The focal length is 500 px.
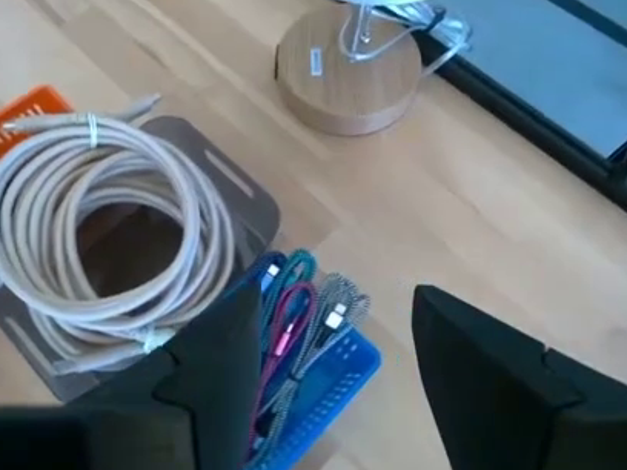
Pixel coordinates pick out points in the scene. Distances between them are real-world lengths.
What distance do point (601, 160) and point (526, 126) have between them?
0.07 metres

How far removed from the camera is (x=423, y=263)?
0.44 metres

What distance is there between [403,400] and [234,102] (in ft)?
1.04

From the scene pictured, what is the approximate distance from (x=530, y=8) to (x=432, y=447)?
5.655 ft

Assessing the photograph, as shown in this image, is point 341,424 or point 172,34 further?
point 172,34

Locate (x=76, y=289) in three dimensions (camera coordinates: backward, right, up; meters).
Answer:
(-0.311, -0.151, -0.034)

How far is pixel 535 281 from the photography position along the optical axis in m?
0.45

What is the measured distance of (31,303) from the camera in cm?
28.4

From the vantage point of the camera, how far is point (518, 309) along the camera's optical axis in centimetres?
43.5

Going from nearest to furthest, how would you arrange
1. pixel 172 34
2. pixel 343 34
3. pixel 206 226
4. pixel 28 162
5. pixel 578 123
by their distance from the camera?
1. pixel 28 162
2. pixel 206 226
3. pixel 343 34
4. pixel 172 34
5. pixel 578 123

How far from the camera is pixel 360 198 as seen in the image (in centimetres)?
46.3

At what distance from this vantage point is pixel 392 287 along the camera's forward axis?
435 mm

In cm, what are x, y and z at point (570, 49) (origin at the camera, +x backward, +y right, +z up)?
(-162.8, 83.7, 60.4)

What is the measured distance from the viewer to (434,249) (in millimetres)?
449

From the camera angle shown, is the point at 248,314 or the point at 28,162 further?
the point at 28,162

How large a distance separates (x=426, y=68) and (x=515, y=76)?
124.7cm

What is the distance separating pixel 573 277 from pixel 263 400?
11.47 inches

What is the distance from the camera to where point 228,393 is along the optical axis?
0.07m

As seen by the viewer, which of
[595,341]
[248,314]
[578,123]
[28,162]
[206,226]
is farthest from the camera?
[578,123]

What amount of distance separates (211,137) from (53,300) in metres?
0.23

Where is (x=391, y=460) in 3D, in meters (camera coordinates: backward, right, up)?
(-0.386, 0.059, -0.171)

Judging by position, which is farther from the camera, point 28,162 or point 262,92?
point 262,92

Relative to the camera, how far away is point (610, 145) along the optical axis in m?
1.50
